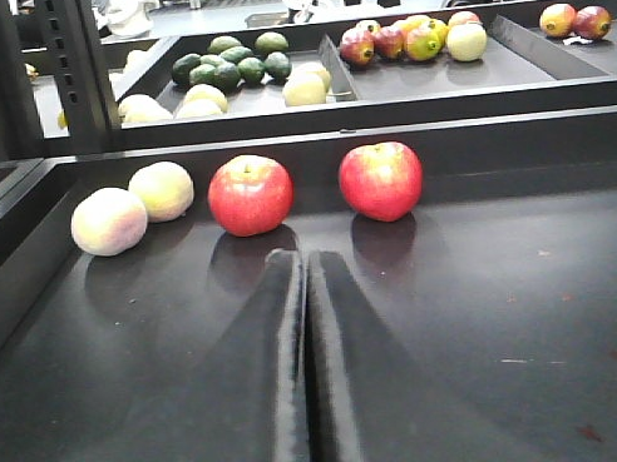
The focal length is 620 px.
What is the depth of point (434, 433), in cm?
6.2
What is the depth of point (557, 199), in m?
0.726
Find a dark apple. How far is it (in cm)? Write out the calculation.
Position in the image: (383, 173)
Endpoints: (339, 181), (421, 181)
Span in pixels = 421 - 339 = 82 px
Real span ~ 9.4 cm
Depth = focal length * real span / span in pixels = 620 * 9.4 / 82 = 71.1 cm
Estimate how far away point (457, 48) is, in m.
1.310
